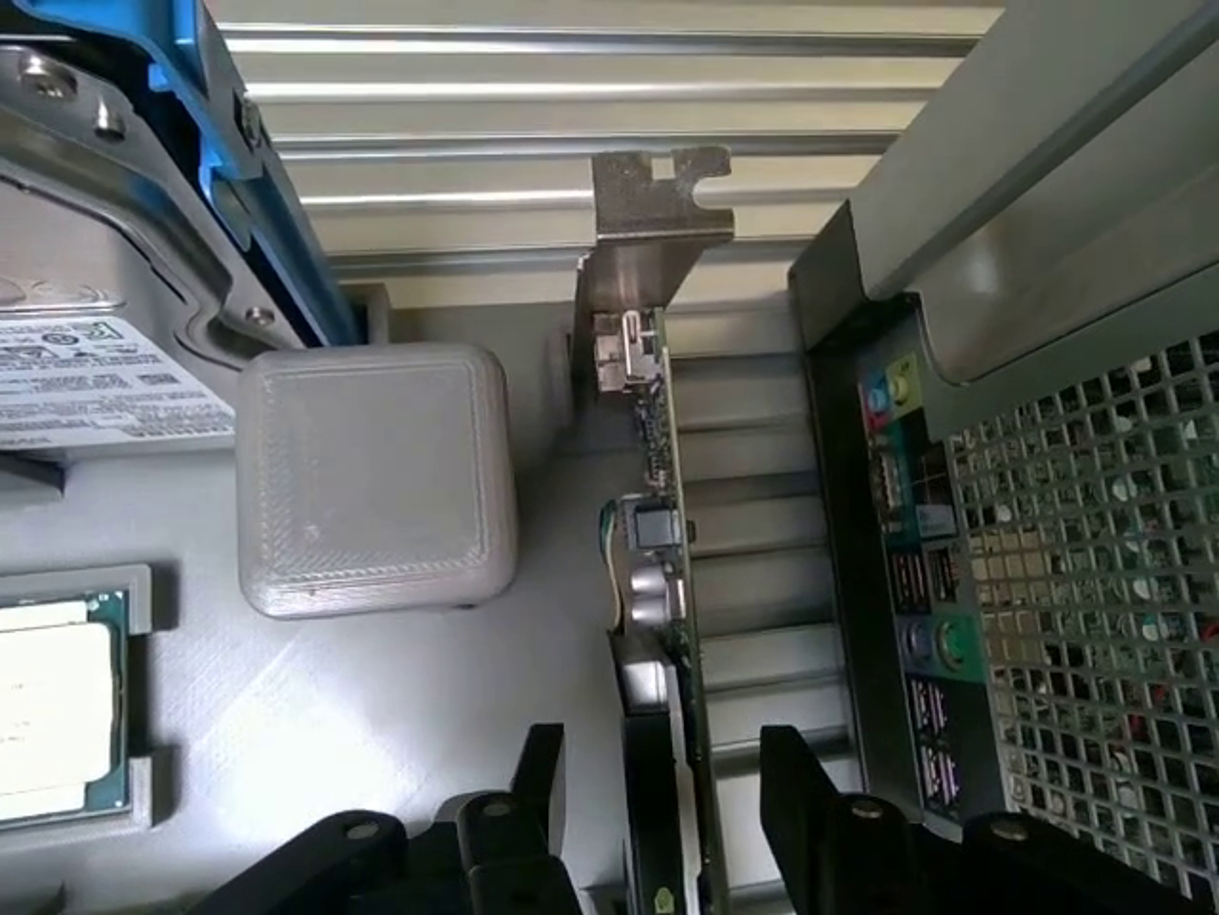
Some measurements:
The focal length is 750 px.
Suppose the grey block seen at column 378, row 477 gets bumped rightward in the photo. Does that move it toward the centre?
Answer: yes
If the square chip seen at column 59, row 708 started tipping sideways toward the gpu seen at column 659, row 553, which side of the square chip seen at column 59, row 708, right or left as the camera sees it, would need a brace?
Answer: right
If this photo were printed on clear film and viewed from the front, would the grey block seen at column 378, row 477 be on the left or right of the gpu seen at column 659, row 553?
Answer: left
